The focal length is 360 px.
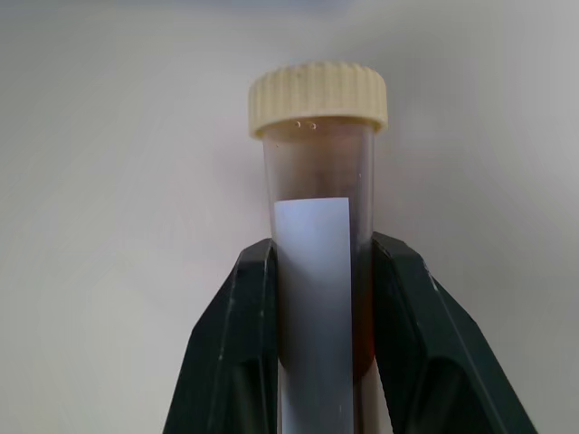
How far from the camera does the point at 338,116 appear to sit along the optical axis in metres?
0.076

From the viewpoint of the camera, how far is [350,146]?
7.9 centimetres

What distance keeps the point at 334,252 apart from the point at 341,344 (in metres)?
0.020

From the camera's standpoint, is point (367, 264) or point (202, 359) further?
point (367, 264)

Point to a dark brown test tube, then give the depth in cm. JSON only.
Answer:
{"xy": [317, 180], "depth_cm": 7.8}

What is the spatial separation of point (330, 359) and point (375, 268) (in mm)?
22

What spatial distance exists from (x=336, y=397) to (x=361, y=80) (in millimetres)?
68

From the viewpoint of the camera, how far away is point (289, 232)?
3.05 inches

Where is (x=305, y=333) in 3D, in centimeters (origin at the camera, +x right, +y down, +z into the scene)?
(0.4, 2.5, 7.6)

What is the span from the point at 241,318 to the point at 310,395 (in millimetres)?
27

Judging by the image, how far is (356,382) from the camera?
0.078 m

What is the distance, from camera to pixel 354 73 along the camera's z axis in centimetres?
7.5

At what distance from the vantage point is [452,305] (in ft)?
0.209

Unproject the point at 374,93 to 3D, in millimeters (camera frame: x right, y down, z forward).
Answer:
(20, -28, 79)

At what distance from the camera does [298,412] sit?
77 millimetres

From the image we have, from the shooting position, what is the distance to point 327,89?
7.4cm
